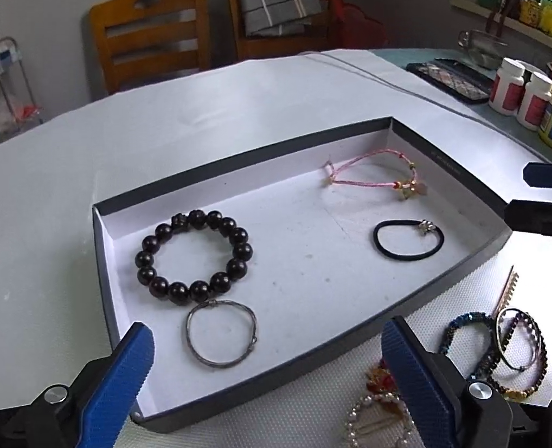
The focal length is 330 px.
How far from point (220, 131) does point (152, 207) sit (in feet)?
0.522

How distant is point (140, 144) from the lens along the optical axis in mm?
370

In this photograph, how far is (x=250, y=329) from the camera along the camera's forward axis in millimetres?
202

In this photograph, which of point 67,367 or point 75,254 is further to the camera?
point 75,254

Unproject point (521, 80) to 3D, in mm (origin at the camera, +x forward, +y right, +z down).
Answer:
(400, 403, -239)

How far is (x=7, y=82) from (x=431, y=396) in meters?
1.287

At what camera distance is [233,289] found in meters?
0.223

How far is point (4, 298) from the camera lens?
0.214 m

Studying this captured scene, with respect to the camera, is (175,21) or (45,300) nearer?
(45,300)

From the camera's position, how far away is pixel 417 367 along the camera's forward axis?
8.2cm

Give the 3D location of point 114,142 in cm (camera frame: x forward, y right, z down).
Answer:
(37.9, -20.4, -10.5)

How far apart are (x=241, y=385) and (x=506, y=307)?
19.5 cm

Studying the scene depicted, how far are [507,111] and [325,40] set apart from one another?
87.5 cm

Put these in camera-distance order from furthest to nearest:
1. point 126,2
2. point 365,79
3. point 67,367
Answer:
point 126,2 → point 365,79 → point 67,367

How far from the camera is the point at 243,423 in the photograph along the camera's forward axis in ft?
0.531

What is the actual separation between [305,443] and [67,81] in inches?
52.11

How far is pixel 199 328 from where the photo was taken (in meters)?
0.203

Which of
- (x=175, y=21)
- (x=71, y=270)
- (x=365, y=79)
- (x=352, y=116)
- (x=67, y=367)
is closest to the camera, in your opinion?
(x=67, y=367)

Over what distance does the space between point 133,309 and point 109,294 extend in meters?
0.031

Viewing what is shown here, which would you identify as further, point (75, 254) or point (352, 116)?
point (352, 116)

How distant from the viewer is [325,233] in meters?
0.259

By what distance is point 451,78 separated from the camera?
1.699 ft

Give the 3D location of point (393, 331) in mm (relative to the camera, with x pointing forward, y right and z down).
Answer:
(103, 39, 35)
